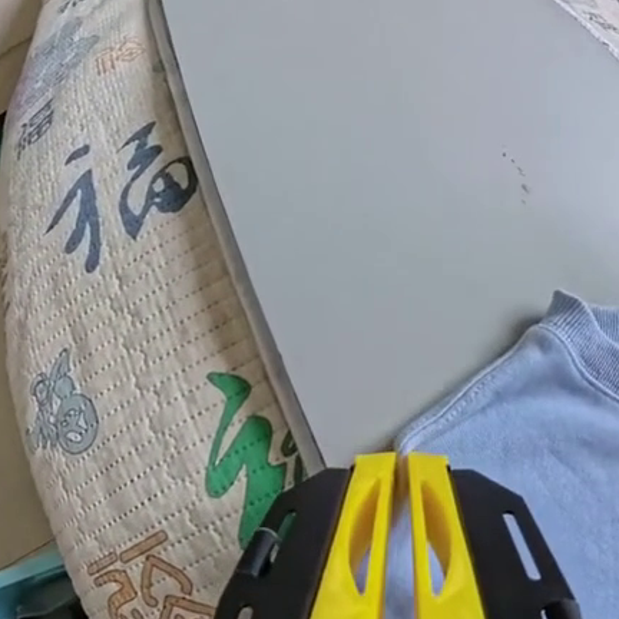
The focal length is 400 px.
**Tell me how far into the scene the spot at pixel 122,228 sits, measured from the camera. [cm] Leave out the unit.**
26.3

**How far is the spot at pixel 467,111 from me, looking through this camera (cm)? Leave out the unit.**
27.3

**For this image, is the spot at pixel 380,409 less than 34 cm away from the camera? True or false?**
true

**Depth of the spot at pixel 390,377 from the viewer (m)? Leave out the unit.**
0.189

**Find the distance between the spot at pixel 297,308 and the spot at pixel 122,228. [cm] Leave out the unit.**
14.2

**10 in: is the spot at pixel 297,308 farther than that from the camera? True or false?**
false

